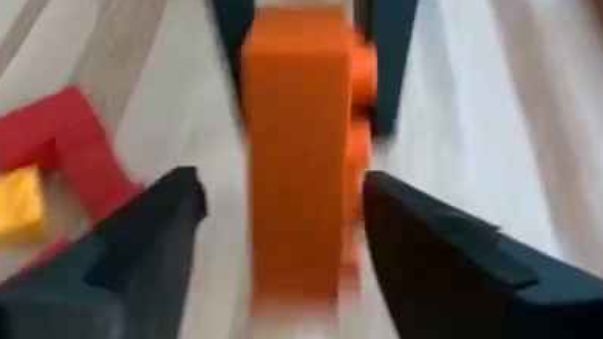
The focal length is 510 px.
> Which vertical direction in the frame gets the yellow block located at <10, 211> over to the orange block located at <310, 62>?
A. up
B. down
A
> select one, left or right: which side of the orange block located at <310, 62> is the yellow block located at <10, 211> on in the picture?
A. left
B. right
A
